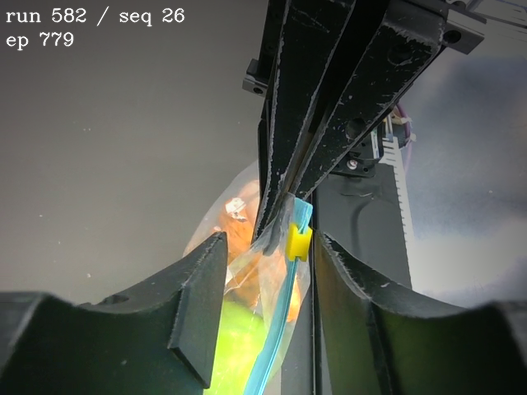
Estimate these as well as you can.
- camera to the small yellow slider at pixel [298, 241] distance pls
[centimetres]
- About 13.9 cm.
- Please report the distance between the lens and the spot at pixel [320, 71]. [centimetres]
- Roughly 11.9 cm.
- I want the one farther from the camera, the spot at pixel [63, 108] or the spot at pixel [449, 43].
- The spot at pixel [63, 108] is more distant.
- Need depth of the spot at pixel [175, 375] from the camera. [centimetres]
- Looks like 7.4 cm.
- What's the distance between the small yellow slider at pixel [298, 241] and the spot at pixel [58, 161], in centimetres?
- roughly 32.1 cm
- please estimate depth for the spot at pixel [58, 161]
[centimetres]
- Close to 34.5 cm.
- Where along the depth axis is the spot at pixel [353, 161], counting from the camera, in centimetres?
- Looks like 42.1 cm.
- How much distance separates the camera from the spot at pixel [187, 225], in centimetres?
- The spot at pixel [187, 225] sits about 34.9 cm away.
